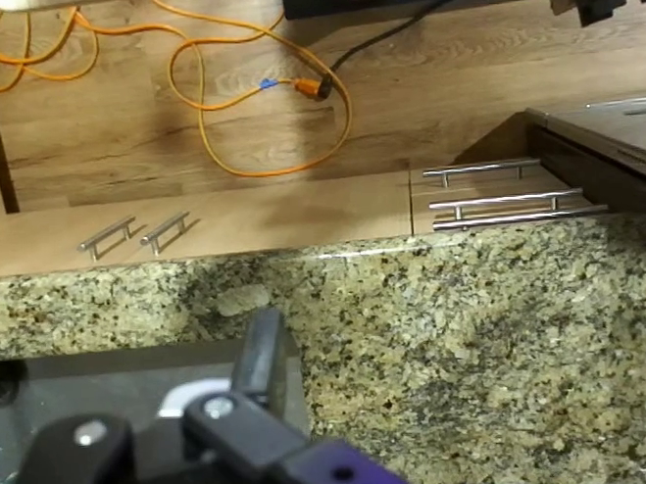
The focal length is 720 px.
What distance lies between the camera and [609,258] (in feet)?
2.550

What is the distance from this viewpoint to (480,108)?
66.63 inches

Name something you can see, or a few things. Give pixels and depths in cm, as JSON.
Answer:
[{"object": "granite counter", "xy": [463, 357], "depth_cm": 82.3}, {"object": "sink", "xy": [90, 375], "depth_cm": 104.7}]

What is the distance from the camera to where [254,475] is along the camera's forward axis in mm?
96

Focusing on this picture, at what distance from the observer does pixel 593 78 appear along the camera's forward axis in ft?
5.394

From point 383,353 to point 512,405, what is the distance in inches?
6.43

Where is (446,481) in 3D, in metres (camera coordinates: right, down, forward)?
(0.151, 0.293, 0.863)

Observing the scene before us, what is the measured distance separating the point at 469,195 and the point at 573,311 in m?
0.383

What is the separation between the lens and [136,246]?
101.6 centimetres

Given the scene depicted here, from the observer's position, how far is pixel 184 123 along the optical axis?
1.799m

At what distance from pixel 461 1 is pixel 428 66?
0.515 feet

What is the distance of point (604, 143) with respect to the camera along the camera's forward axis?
3.199ft

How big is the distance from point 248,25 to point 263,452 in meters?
1.712

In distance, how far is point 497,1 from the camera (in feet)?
5.356

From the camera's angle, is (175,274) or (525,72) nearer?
(175,274)

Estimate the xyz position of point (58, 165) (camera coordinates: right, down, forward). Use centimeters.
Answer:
(-67.0, -19.4, 186.0)

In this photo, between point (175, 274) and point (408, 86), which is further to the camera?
point (408, 86)

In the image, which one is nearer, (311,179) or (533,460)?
(533,460)
